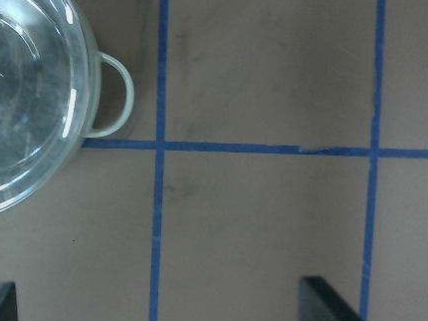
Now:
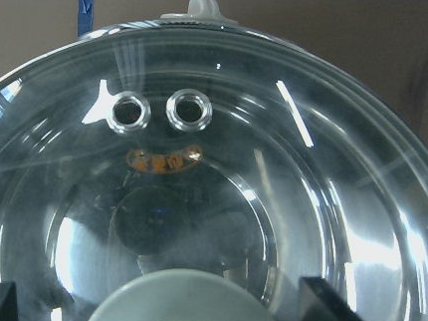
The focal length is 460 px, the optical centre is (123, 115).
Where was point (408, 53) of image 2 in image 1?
out of view
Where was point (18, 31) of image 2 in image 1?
out of view
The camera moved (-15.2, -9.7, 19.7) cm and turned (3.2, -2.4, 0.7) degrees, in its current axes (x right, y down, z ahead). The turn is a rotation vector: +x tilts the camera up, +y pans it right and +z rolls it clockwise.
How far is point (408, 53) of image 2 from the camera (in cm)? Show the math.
Match in image 1: out of view, so can't triangulate
Depth by eye ~ 30.7 cm
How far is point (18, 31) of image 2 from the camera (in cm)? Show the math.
Match in image 1: out of view, so can't triangulate
Depth by eye ~ 31.5 cm
